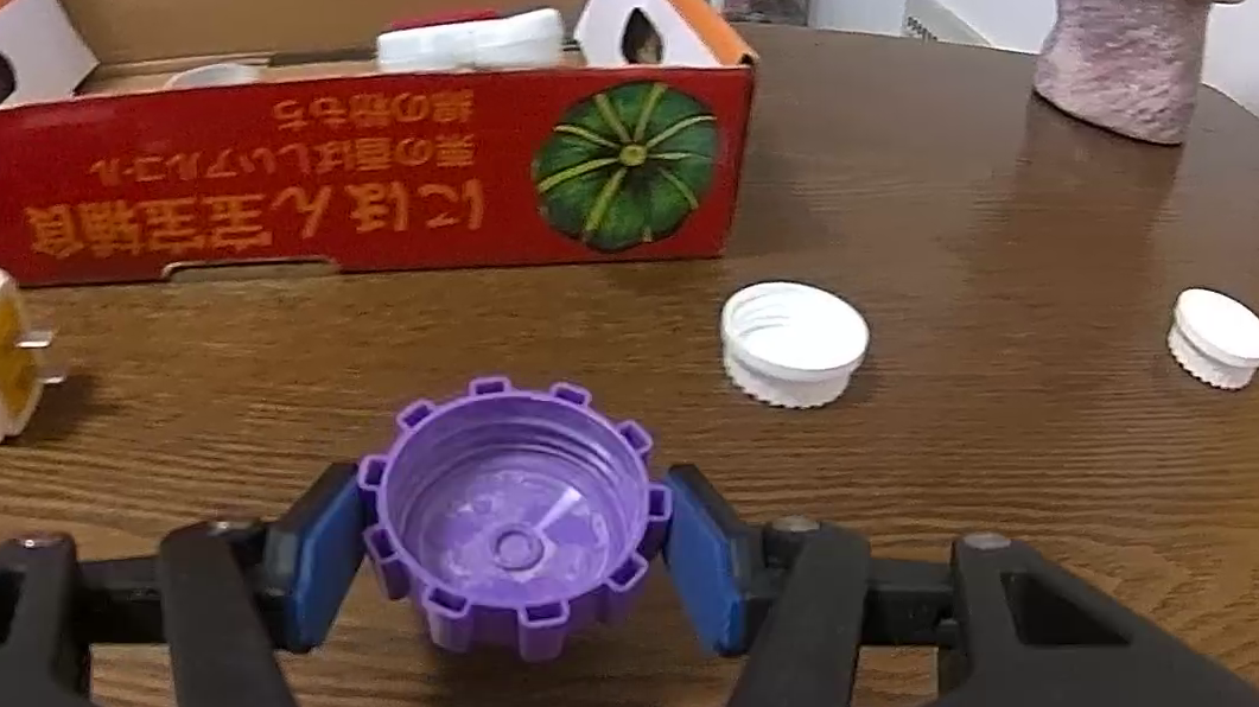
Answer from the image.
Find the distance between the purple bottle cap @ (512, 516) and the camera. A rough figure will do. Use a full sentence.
The distance from the camera to the purple bottle cap @ (512, 516) is 14 centimeters.
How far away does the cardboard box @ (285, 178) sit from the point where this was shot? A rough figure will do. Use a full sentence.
The cardboard box @ (285, 178) lies at roughly 26 centimeters from the camera.
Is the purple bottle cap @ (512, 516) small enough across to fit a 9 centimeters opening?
Yep.
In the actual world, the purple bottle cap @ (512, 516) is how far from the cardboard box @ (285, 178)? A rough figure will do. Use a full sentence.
The segment joining the purple bottle cap @ (512, 516) and the cardboard box @ (285, 178) has a length of 16 centimeters.
